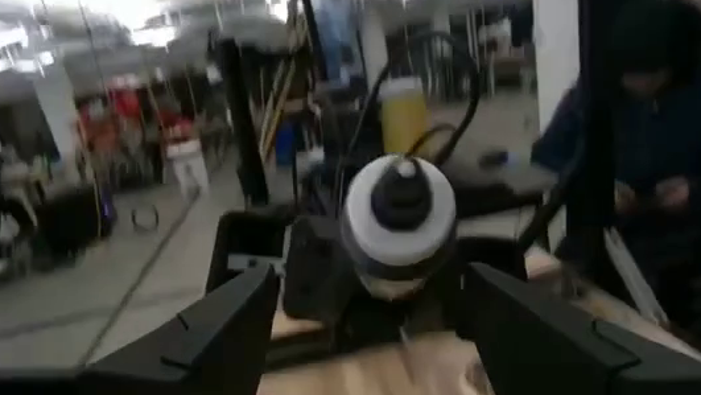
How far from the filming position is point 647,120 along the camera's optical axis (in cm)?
107.1

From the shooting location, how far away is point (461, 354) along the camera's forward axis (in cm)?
62.4

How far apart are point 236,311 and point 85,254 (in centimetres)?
461.9

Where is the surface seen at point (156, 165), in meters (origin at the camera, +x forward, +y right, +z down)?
(5.061, -2.344, -0.382)

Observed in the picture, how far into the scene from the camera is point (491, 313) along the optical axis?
0.092 m

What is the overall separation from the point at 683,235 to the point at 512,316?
0.918 metres

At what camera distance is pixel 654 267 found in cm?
72.2

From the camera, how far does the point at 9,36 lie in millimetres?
4223

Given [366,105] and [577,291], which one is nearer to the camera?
[366,105]

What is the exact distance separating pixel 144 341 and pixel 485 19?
5010mm

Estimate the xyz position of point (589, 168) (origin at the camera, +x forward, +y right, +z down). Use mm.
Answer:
(655, 358, -43)

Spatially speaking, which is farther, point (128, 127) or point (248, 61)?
point (128, 127)

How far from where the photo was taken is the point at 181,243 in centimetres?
375.7

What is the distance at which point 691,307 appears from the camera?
29.05 inches

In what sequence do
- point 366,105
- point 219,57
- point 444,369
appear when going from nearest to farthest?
point 366,105 → point 444,369 → point 219,57

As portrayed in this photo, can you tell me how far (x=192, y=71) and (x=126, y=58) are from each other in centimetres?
71.4

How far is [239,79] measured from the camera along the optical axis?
980 mm

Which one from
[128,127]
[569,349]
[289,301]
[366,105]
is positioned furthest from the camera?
[128,127]

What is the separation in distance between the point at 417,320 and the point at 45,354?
2.986 m

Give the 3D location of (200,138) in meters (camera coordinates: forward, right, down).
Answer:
(5.105, -1.822, -0.718)

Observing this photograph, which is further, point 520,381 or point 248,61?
point 248,61

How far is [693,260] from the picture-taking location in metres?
0.727

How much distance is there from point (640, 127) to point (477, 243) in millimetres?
1061
